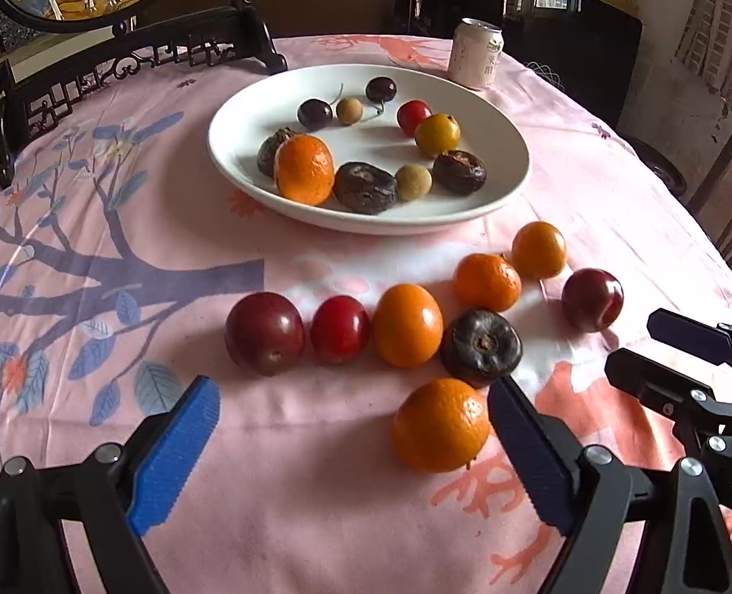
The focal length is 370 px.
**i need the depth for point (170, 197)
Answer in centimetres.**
24 centimetres

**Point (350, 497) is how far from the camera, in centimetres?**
14 centimetres

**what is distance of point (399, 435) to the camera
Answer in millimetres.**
144 millimetres

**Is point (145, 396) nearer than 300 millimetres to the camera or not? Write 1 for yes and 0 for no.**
1

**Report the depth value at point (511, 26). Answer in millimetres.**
1867 millimetres

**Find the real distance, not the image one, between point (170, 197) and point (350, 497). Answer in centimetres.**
23 centimetres

